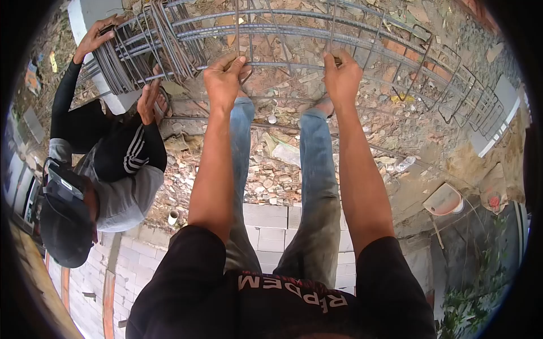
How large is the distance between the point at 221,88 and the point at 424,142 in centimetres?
115.6

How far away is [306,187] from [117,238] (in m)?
3.303

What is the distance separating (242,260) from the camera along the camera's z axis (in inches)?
15.32

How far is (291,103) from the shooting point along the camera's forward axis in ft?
2.358

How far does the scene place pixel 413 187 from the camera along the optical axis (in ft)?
3.585

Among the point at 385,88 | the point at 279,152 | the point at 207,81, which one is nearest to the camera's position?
the point at 207,81

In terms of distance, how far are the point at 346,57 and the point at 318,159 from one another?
0.359 m

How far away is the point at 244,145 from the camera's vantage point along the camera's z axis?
1.829 feet

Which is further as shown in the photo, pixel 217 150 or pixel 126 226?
pixel 126 226

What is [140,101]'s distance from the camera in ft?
1.306

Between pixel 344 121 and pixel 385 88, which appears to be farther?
pixel 385 88

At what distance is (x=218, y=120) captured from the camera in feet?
1.005

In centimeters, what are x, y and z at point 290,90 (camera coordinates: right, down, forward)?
(8.1, -31.3, 66.3)

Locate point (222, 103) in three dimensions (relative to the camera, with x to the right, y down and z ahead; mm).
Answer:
(-91, -119, 303)

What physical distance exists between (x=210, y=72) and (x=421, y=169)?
1.406 meters

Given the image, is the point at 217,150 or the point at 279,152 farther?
the point at 279,152

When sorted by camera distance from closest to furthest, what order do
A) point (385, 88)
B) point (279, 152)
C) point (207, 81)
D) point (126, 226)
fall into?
point (207, 81), point (126, 226), point (385, 88), point (279, 152)

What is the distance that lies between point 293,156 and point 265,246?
71.6 centimetres

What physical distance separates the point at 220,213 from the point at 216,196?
0.107ft

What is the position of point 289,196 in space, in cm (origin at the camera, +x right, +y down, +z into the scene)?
(14.5, 22.7, 132.4)

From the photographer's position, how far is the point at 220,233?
30.4 cm

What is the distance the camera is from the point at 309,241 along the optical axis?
430 mm

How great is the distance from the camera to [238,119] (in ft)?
1.918
